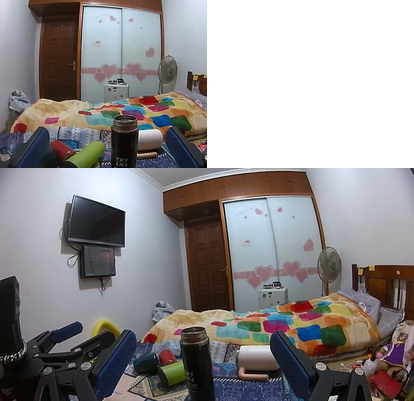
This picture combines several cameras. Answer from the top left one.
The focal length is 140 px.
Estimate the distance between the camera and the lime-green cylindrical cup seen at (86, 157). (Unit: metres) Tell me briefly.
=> Looks like 0.4 m.
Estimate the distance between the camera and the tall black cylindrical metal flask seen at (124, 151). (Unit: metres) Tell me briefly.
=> Looks like 0.3 m.
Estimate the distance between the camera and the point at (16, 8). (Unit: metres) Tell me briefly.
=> Looks like 1.6 m.
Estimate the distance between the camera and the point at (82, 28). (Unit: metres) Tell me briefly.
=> Looks like 2.2 m.
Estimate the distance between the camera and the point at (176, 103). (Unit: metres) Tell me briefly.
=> Looks like 1.2 m.
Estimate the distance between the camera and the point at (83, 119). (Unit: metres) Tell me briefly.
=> Looks like 0.8 m.
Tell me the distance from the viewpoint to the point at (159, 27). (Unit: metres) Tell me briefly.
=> I'd estimate 2.4 m.
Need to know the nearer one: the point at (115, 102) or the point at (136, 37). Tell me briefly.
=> Going with the point at (115, 102).
